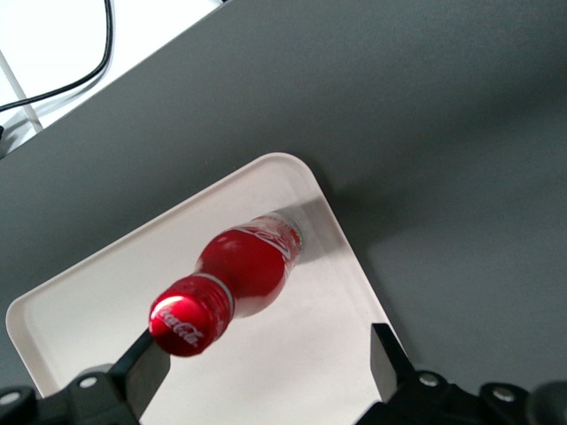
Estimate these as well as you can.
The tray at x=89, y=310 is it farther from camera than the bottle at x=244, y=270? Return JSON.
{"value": true}
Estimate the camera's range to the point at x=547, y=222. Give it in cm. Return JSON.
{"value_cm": 26.1}
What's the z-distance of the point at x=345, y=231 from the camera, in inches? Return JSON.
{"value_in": 11.4}
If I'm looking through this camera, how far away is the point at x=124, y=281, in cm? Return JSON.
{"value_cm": 33.3}
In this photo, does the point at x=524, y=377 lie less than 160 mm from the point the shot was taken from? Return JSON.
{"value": false}
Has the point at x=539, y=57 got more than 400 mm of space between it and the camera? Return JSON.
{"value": false}
